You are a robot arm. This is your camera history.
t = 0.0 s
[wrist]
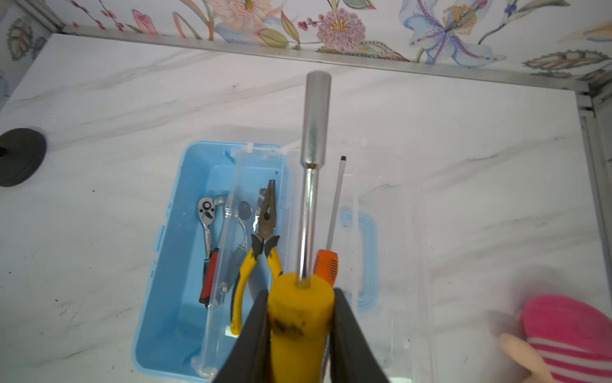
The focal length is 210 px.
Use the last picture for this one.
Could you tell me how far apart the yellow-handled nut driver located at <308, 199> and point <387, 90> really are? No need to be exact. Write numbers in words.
Three hundred eighty-eight millimetres.
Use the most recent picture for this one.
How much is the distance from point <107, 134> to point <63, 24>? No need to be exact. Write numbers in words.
Three hundred ninety-nine millimetres.
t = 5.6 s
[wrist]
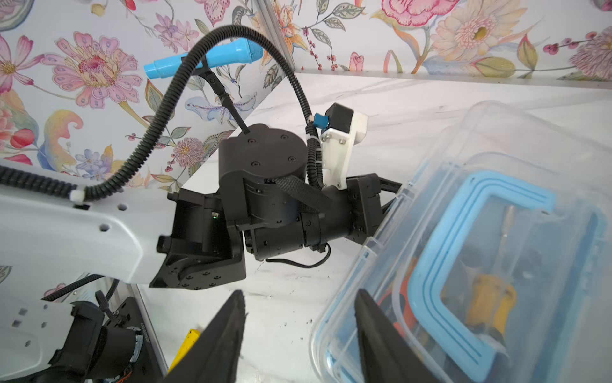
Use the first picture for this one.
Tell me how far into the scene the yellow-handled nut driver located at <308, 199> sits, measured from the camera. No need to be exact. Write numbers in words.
Eighty-one millimetres.
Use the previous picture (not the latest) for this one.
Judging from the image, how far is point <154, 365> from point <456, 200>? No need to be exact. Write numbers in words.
Four hundred forty-two millimetres.
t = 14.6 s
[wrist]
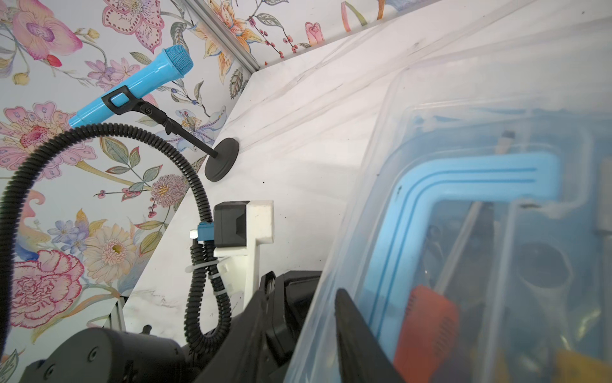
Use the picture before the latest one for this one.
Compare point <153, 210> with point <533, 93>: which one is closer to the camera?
Point <153, 210>.
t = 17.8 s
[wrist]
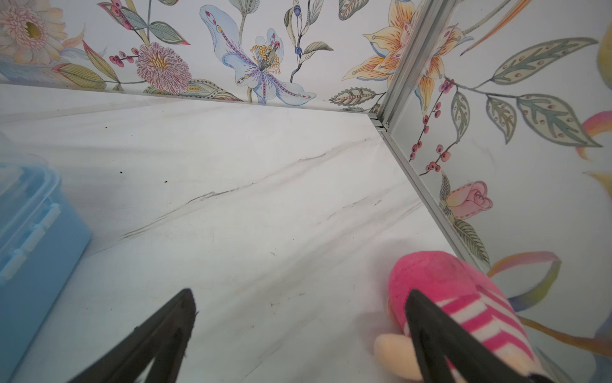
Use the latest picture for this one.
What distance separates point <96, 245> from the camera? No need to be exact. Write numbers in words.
One hundred ninety-nine millimetres.
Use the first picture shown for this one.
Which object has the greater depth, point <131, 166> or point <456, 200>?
Point <131, 166>.
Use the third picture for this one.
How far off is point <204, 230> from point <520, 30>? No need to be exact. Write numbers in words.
Three hundred sixty-eight millimetres.
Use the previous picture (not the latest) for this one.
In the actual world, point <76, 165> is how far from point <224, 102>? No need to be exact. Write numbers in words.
Three hundred ninety-eight millimetres.
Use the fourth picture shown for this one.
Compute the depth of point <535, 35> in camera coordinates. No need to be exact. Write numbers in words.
Two hundred forty-nine millimetres.
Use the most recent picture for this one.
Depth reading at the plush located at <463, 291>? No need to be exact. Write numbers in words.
One hundred fifty-one millimetres.
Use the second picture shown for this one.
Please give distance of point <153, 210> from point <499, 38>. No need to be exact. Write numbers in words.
Five hundred ninety-seven millimetres.
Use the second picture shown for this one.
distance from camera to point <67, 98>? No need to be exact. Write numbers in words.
Four hundred forty-eight millimetres.
